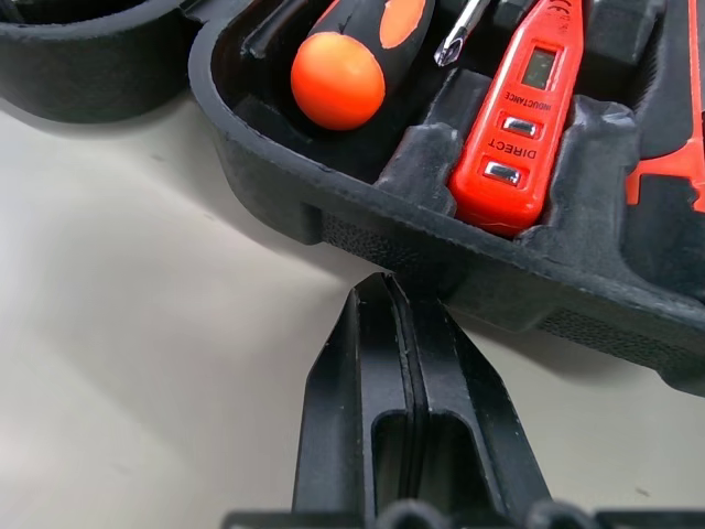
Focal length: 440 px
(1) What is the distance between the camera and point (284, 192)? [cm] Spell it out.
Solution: eight centimetres
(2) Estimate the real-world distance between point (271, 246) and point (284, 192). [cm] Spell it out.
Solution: two centimetres
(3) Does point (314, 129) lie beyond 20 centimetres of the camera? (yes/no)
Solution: no
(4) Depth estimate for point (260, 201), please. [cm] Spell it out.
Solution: nine centimetres
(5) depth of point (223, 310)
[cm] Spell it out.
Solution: ten centimetres
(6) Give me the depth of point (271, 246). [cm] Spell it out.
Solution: ten centimetres
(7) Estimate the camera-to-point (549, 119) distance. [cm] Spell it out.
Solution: ten centimetres
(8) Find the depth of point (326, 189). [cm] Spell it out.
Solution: eight centimetres
